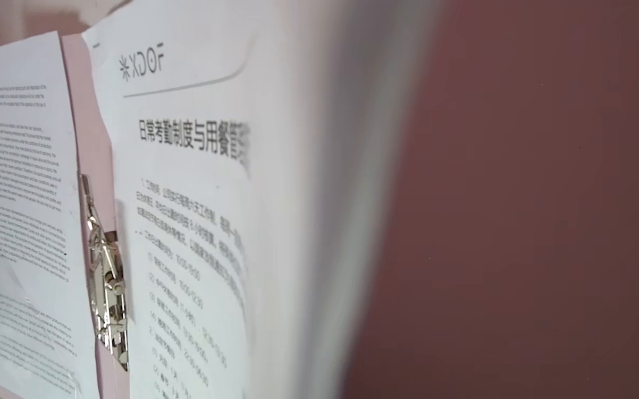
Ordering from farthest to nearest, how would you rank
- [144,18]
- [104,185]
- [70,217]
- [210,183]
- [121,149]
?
1. [70,217]
2. [104,185]
3. [121,149]
4. [144,18]
5. [210,183]

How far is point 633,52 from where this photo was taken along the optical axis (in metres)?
0.05

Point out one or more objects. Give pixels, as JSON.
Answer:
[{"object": "sheet", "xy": [270, 259]}]

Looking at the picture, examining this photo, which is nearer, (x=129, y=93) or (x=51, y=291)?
(x=129, y=93)

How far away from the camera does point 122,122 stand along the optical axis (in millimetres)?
153

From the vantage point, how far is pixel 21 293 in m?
0.26

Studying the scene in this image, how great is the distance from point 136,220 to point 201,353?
0.07 m

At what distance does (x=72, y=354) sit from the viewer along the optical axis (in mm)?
237

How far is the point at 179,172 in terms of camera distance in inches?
4.66

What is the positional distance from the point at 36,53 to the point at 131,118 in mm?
149

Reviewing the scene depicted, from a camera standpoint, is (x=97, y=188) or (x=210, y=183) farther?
(x=97, y=188)

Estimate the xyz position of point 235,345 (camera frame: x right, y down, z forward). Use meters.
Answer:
(-0.026, 0.042, 0.104)

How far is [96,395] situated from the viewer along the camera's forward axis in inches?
9.00

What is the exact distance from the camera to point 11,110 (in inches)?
9.58

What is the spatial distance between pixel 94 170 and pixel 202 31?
0.14 m

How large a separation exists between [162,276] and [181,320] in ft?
0.07

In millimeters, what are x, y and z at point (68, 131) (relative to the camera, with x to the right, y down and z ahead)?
(-166, -43, 211)

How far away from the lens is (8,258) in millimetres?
262
